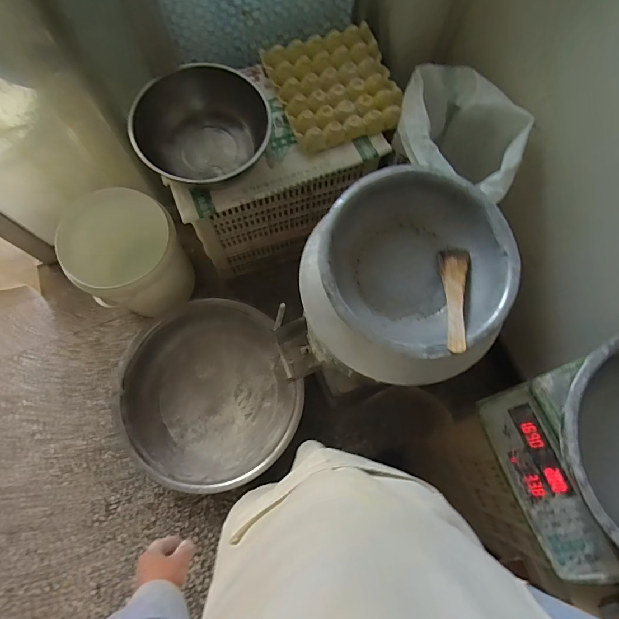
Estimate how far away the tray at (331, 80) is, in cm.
93.9
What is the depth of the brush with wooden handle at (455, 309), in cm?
62.6
